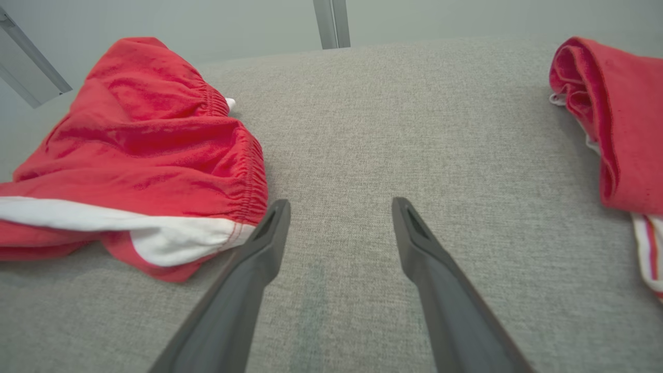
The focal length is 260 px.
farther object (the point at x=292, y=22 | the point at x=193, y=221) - the point at x=292, y=22
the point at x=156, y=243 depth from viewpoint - 12cm
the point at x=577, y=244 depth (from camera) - 12cm
